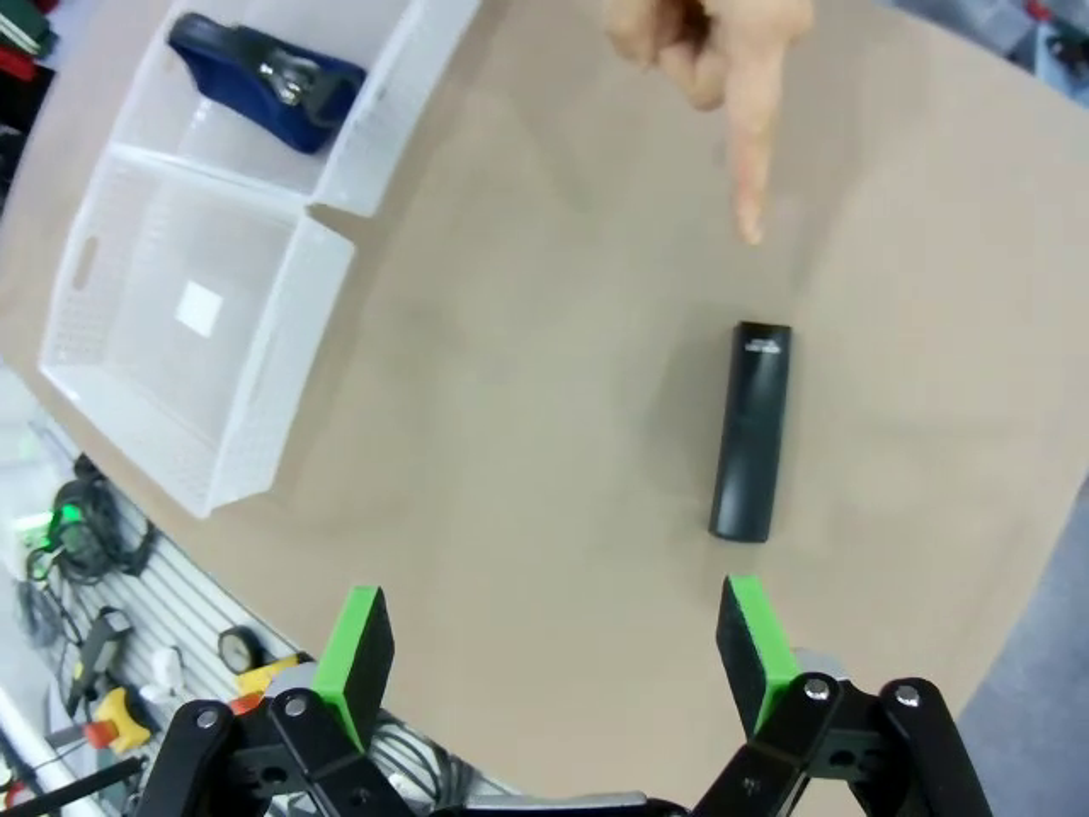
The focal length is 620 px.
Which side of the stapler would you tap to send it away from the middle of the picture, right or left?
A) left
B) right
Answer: A)
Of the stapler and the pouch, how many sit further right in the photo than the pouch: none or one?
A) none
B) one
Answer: B)
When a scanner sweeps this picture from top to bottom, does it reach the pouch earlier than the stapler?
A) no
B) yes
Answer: B)
